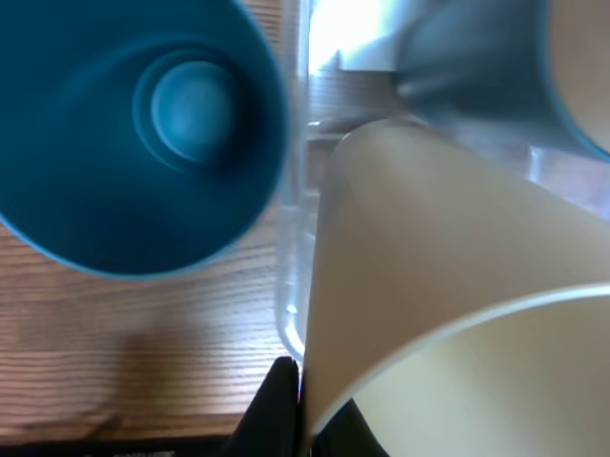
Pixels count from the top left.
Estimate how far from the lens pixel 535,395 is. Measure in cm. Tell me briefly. Pixel 535,395 is at a depth of 12.4 centimetres.
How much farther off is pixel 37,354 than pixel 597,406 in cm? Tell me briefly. Relative to pixel 597,406, pixel 37,354 is further back by 19.5 centimetres.
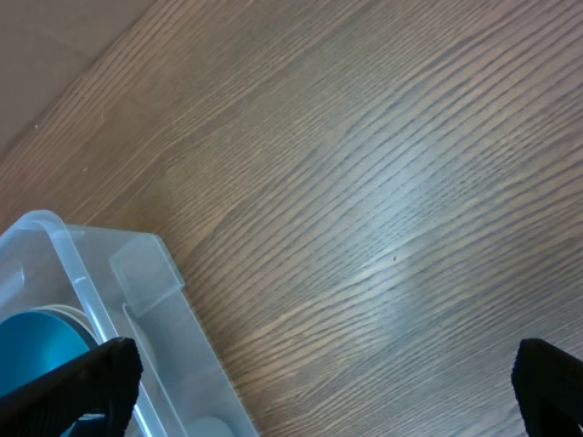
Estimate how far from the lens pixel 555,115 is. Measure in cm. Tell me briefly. Pixel 555,115 is at a depth of 30.8 centimetres.
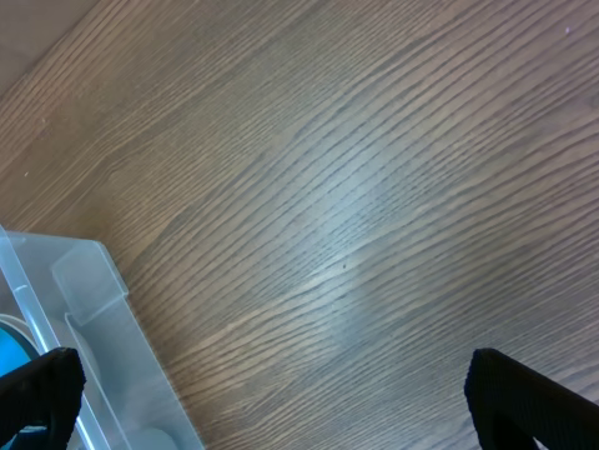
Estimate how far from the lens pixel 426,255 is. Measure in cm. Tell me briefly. Pixel 426,255 is at a depth of 35.1 centimetres.
